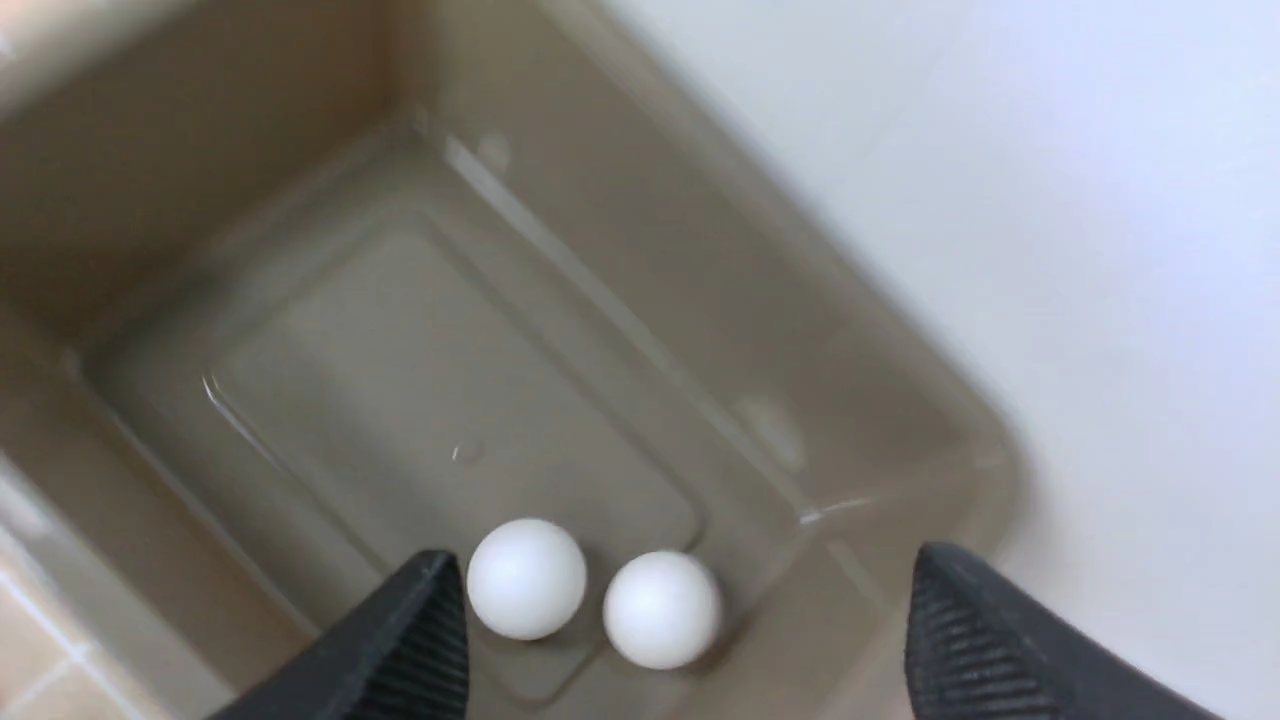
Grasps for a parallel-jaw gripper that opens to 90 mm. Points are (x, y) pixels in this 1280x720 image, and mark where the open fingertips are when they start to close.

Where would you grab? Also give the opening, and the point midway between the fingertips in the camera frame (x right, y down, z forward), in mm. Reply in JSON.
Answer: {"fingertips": [[623, 701], [645, 526]], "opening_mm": 64, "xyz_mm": [-9, 88, 341]}

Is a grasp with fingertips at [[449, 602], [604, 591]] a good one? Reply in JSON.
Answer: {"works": true}

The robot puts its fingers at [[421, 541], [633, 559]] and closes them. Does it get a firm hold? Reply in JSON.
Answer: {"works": true}

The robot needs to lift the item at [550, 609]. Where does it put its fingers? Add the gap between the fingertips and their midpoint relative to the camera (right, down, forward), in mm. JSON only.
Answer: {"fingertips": [[463, 519], [588, 644]], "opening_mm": 62, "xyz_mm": [-47, 72, 317]}

